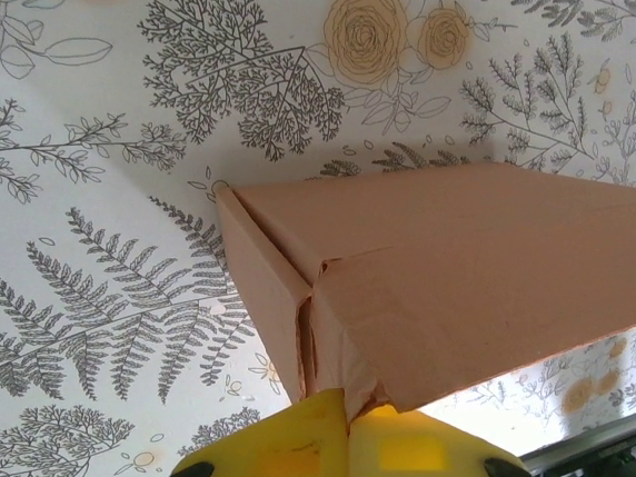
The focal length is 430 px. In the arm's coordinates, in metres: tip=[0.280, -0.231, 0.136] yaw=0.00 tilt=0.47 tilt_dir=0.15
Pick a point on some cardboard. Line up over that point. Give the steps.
Cardboard: at (397, 288)
Going straight down, the gripper lands at: (306, 354)
Offset right in the picture ≈ 0.017 m
Offset up in the picture ≈ 0.022 m
Picture right, in the arm's axes = (cos(yaw), sin(yaw)) = (cos(0.00), sin(0.00)) = (1.000, 0.000)
Picture up, in the arm's axes = (-sin(yaw), cos(yaw)) = (0.000, 1.000)
Move = offset right · picture right + offset up · picture up = 0.017 · (1.000, 0.000) + 0.022 · (0.000, 1.000) = (0.017, 0.022) m
Goal = tip + move = (0.280, -0.231) + (0.017, 0.022) = (0.297, -0.209) m
Distance to move = √(0.017² + 0.022²) = 0.028 m
Lined up to begin with (within 0.02 m)? 0.028 ≥ 0.02, so no
